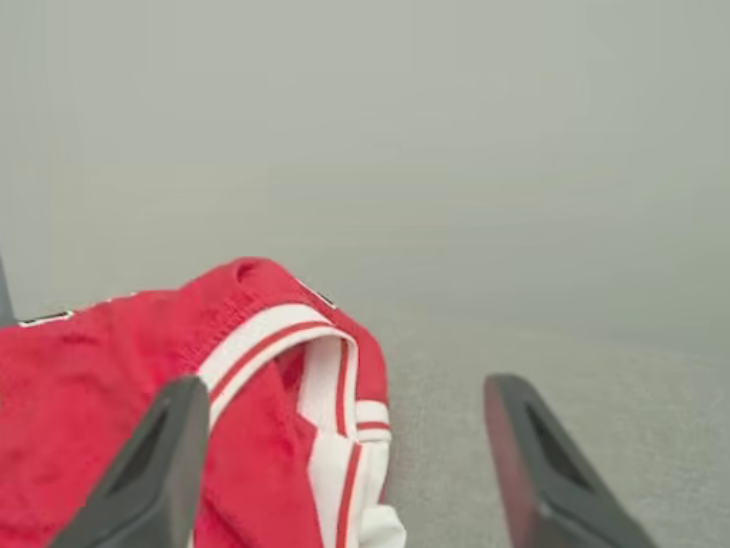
(1) Depth to the spot at x=330, y=222, please. (in mm)
Solution: 795
(2) Please tell me the depth of the spot at x=641, y=275 as seen from the camera. (in mm)
Solution: 735
(3) The spot at x=330, y=339 — depth in mm?
Solution: 292
(4) Can you tell how far the spot at x=440, y=256 is from the camera in mm?
Solution: 780
(5) Distance of the spot at x=641, y=275 relative to the spot at x=330, y=339 in mm?
Solution: 537
(6) What's the straight distance from the spot at x=707, y=60 over to the spot at x=144, y=538 in mm?
Solution: 693
(7) Does the camera see the spot at x=707, y=60 from a shorter distance than the spot at x=144, y=538? (Y/N)
Solution: N.
